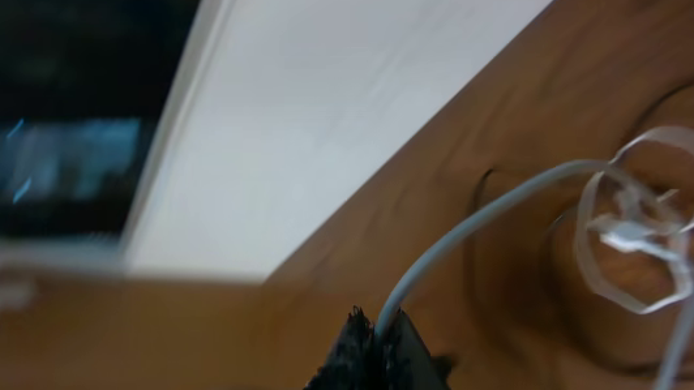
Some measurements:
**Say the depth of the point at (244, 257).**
106.5 centimetres

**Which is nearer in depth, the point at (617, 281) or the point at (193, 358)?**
the point at (617, 281)

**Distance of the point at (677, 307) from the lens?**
36.3 centimetres

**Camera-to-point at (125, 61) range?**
130.2 centimetres

